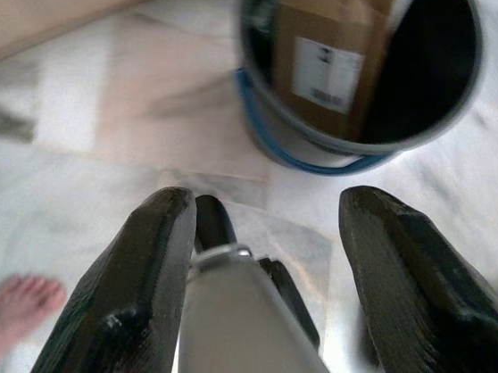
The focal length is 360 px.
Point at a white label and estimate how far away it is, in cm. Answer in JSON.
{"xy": [326, 70], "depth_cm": 49.4}
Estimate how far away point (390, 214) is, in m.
0.077
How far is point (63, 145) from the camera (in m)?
0.630
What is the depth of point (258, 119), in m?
0.415
